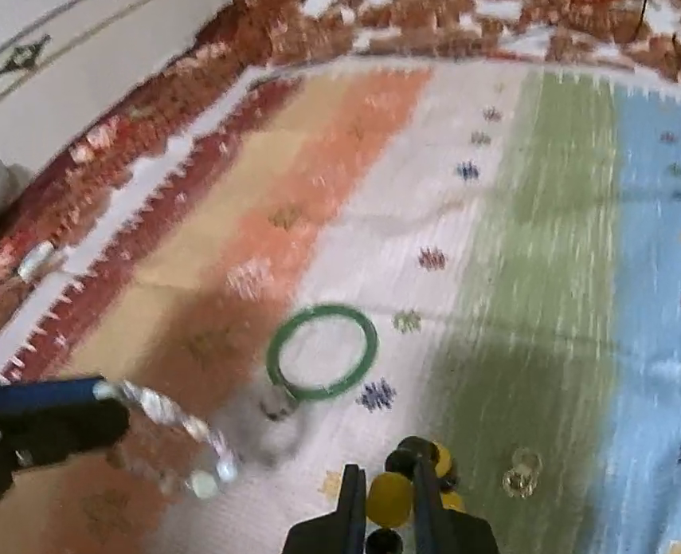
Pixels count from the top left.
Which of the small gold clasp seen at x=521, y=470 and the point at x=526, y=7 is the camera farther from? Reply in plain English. The point at x=526, y=7 is deeper.
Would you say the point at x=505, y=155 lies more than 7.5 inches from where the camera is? Yes
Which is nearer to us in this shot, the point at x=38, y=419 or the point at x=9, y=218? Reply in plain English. The point at x=38, y=419 is nearer the lens.
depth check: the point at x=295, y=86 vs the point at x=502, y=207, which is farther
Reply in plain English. The point at x=295, y=86 is more distant.
